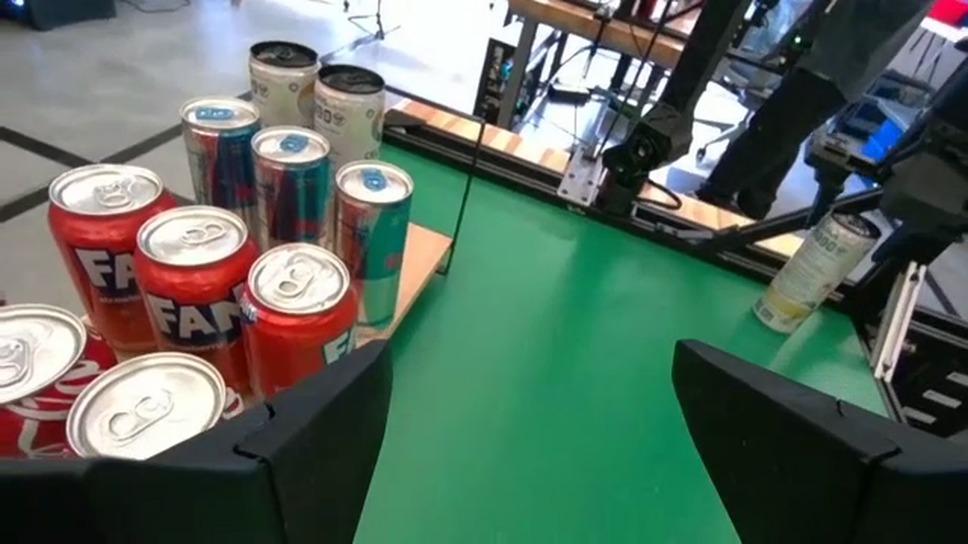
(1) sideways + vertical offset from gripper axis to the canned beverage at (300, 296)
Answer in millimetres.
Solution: left 113 millimetres, down 45 millimetres
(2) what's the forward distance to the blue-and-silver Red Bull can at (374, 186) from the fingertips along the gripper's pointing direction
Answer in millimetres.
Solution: 242 millimetres
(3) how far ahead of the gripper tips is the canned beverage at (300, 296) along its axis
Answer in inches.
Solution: 5.8 inches
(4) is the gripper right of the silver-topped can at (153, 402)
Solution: yep
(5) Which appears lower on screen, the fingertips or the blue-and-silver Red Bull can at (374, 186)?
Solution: the fingertips
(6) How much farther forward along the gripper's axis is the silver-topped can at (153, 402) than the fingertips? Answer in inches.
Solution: 2.8 inches
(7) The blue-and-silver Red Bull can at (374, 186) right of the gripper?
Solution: nope
